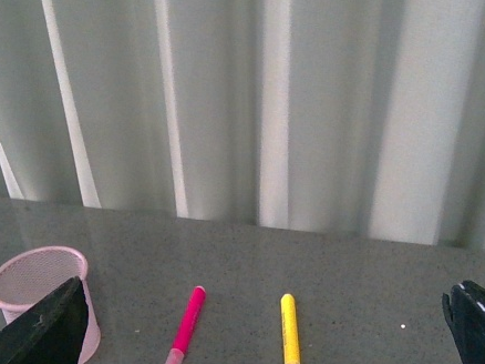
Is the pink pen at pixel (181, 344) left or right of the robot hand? I'm going with left.
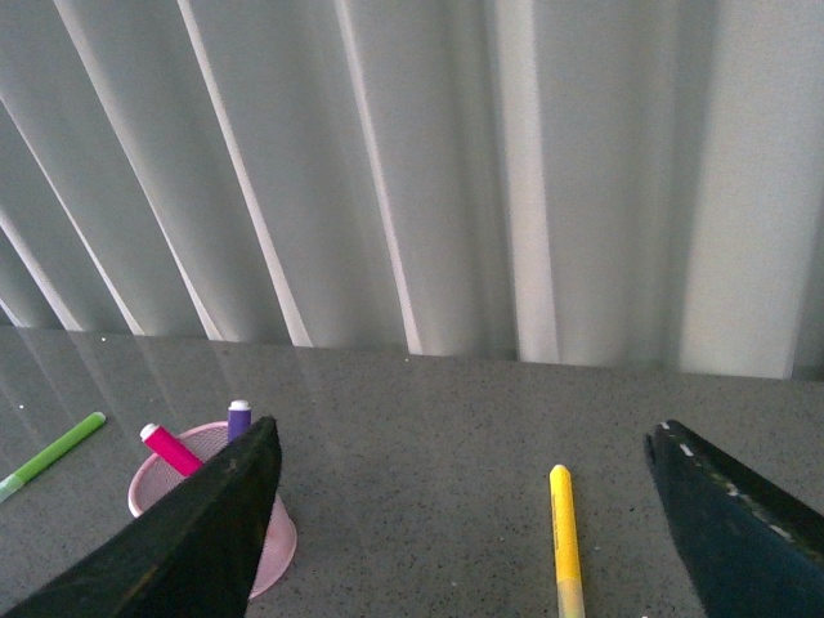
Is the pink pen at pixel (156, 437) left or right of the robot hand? I'm going with left.
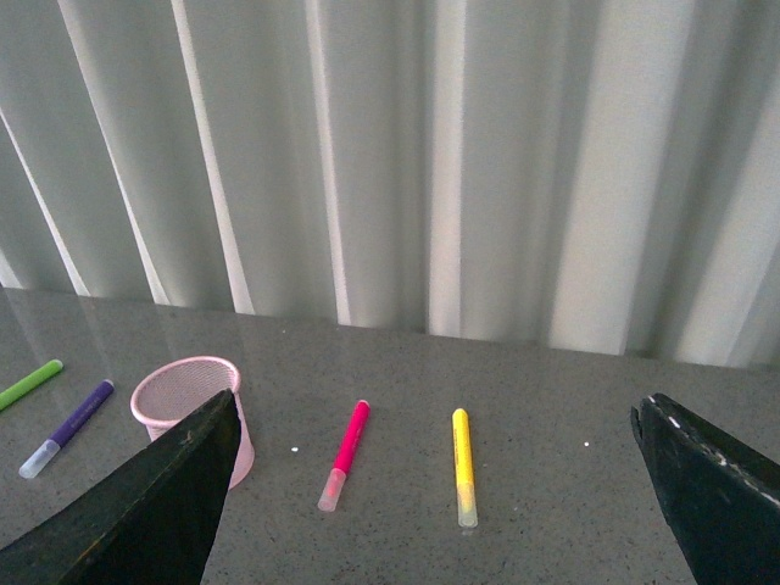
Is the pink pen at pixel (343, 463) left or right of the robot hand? I'm going with left.
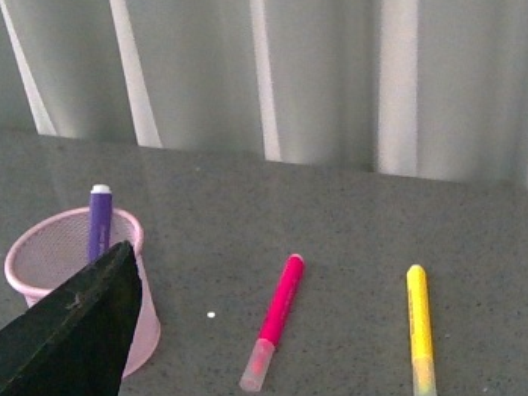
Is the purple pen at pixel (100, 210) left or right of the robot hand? I'm going with left.
